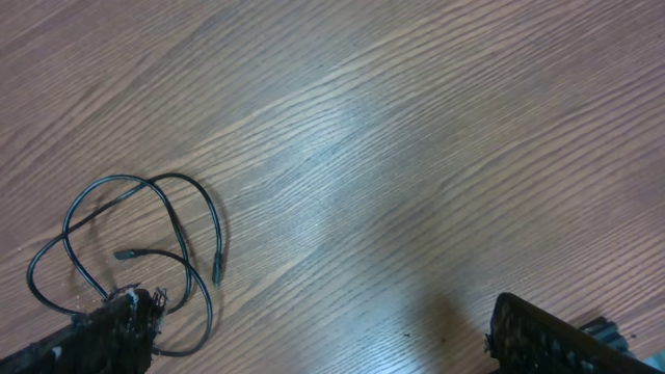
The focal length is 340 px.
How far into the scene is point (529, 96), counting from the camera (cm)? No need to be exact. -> 35
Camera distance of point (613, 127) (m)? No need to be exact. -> 0.35
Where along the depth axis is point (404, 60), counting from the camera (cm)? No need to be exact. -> 36
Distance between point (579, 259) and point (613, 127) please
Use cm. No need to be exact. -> 14
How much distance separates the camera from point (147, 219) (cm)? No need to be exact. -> 38
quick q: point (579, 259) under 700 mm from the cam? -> yes
